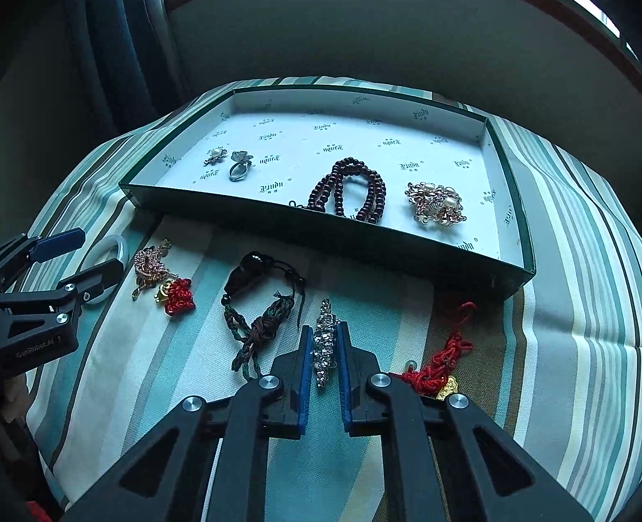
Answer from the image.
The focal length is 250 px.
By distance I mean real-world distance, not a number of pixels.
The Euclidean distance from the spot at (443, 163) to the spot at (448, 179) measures 2.4 cm.
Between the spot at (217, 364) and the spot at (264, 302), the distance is 4.5 cm.
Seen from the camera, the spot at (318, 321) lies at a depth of 12.9 cm.
